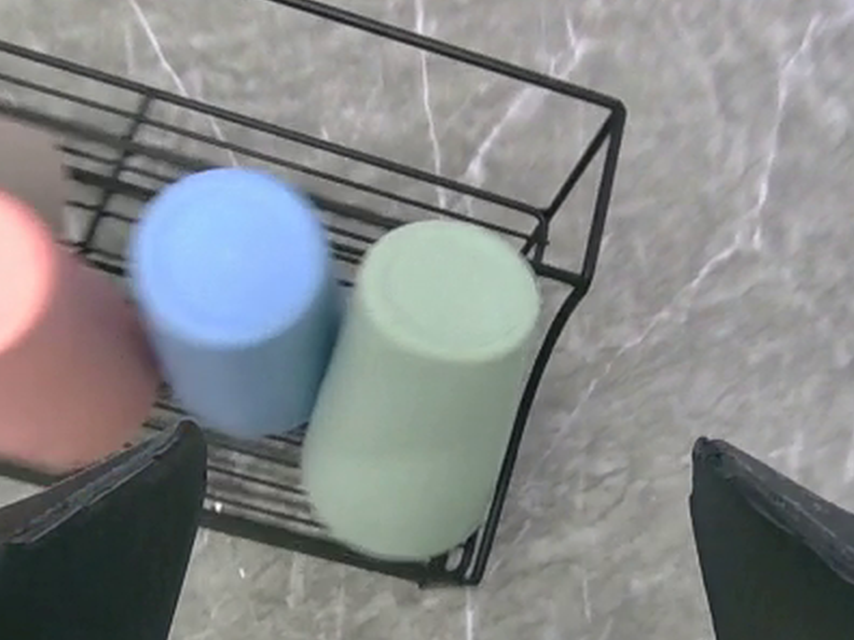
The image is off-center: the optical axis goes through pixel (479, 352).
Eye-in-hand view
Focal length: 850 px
With the camera at the origin and axes x right, y down, z forward, what are the coordinates of the pale-green tumbler in millimetres? -> (-16, 6, 266)
Find the blue cup in the camera frame (x right, y down, z forward) and report its coordinates in millimetres. -> (-76, -21, 264)
